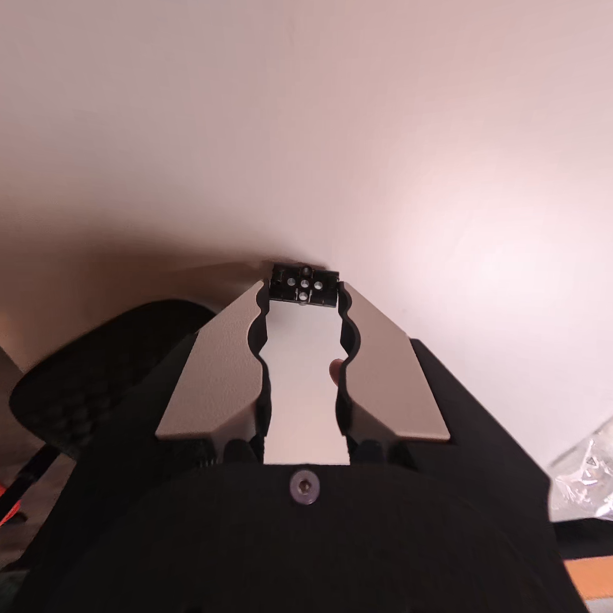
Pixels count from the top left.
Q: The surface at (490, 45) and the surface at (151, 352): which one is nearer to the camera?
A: The surface at (490, 45).
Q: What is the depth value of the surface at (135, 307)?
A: 172 millimeters.
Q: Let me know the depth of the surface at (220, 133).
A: 131 millimeters.
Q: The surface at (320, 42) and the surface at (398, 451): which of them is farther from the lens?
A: The surface at (320, 42).
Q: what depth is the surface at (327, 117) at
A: 129 millimeters.
